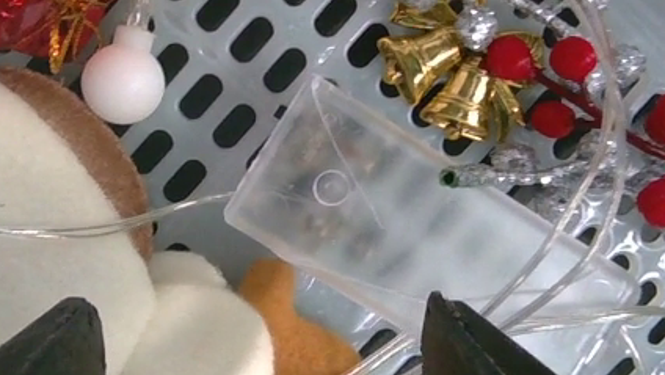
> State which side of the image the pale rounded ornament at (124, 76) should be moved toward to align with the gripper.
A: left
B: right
B
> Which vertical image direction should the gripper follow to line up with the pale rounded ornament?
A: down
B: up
B
